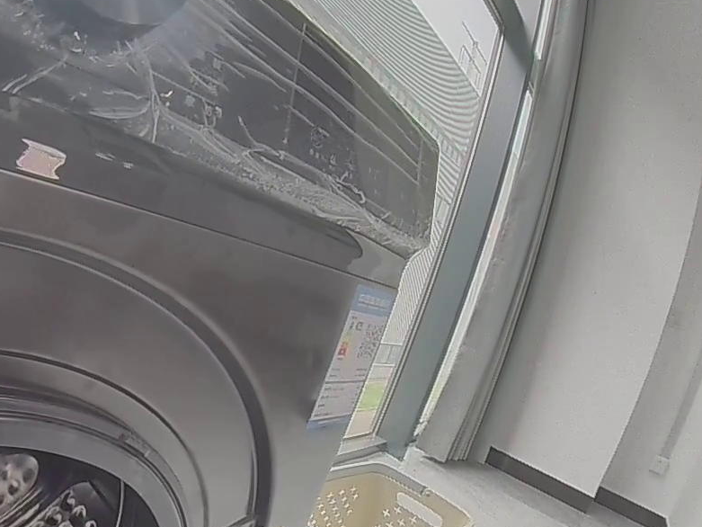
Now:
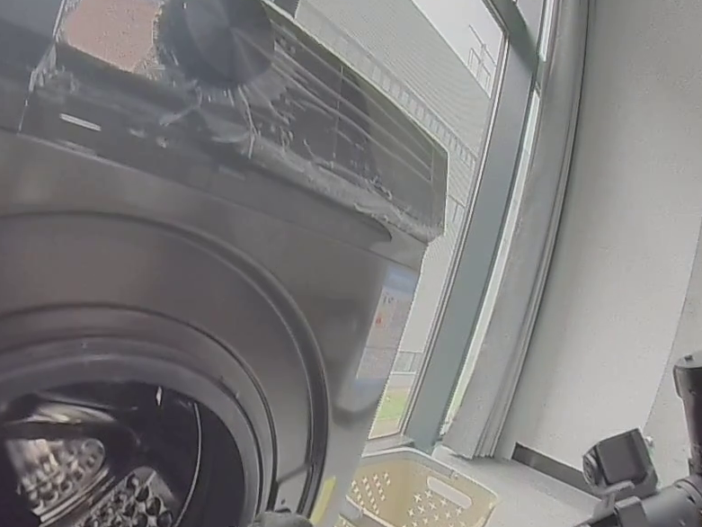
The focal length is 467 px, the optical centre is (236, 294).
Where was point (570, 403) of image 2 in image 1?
[547, 410]
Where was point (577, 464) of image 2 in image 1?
[552, 471]
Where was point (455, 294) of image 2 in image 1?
[435, 295]
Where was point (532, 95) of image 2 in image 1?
[525, 94]
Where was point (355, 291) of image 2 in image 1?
[312, 318]
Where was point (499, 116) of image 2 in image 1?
[489, 114]
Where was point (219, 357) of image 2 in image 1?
[122, 407]
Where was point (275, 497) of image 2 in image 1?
out of view
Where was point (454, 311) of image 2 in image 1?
[433, 312]
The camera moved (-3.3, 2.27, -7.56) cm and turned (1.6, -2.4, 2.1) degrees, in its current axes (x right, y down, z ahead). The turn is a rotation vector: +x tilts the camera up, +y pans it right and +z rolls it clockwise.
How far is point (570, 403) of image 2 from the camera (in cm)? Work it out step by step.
Match in image 1: (547, 410)
Lens distortion: too large to triangulate
Depth ≈ 194.7 cm
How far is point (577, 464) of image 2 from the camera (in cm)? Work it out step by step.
Match in image 1: (552, 471)
Lens distortion: too large to triangulate
Depth ≈ 190.5 cm
